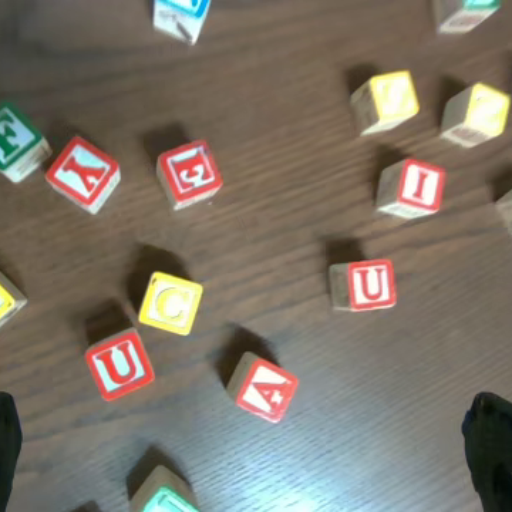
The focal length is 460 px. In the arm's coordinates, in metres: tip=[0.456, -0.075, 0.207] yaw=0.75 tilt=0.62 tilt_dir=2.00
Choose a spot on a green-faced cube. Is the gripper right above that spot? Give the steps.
Green-faced cube: pixel (4, 135)
Where the gripper would land: (164, 349)
Offset right in the image ≈ -0.093 m
Offset up in the image ≈ 0.118 m
Image right, in the arm's axes = (cos(yaw), sin(yaw)) = (cos(0.75), sin(0.75)) = (0.732, 0.682)
Image up, in the arm's axes = (-sin(yaw), cos(yaw)) = (-0.682, 0.732)
Move = offset right * image right + offset up * image up = -0.093 * (0.732, 0.682) + 0.118 * (-0.682, 0.732) = (-0.149, 0.023) m
Target = tip + move = (0.456, -0.075) + (-0.149, 0.023) = (0.307, -0.052) m
Length of the move = sqrt((-0.149)^2 + 0.023^2) = 0.151 m
Lined up (within 0.02 m)? 0.151 >= 0.02, so no
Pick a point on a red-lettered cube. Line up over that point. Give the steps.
Red-lettered cube: pixel (188, 171)
Where the gripper would land: (164, 349)
Offset right in the image ≈ 0.009 m
Offset up in the image ≈ 0.105 m
Image right, in the arm's axes = (cos(yaw), sin(yaw)) = (cos(0.75), sin(0.75)) = (0.732, 0.682)
Image up, in the arm's axes = (-sin(yaw), cos(yaw)) = (-0.682, 0.732)
Move = offset right * image right + offset up * image up = 0.009 * (0.732, 0.682) + 0.105 * (-0.682, 0.732) = (-0.065, 0.083) m
Target = tip + move = (0.456, -0.075) + (-0.065, 0.083) = (0.391, 0.008) m
Length of the move = sqrt((-0.065)^2 + 0.083^2) = 0.105 m
Lined up before moving (within 0.02 m)? 0.105 >= 0.02, so no
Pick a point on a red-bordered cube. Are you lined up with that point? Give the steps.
Red-bordered cube: pixel (84, 172)
Where the gripper would land: (164, 349)
Offset right in the image ≈ -0.050 m
Offset up in the image ≈ 0.100 m
Image right, in the arm's axes = (cos(yaw), sin(yaw)) = (cos(0.75), sin(0.75)) = (0.732, 0.682)
Image up, in the arm's axes = (-sin(yaw), cos(yaw)) = (-0.682, 0.732)
Move = offset right * image right + offset up * image up = -0.050 * (0.732, 0.682) + 0.100 * (-0.682, 0.732) = (-0.105, 0.039) m
Target = tip + move = (0.456, -0.075) + (-0.105, 0.039) = (0.351, -0.036) m
Length of the move = sqrt((-0.105)^2 + 0.039^2) = 0.112 m
Lined up (within 0.02 m)? 0.112 >= 0.02, so no
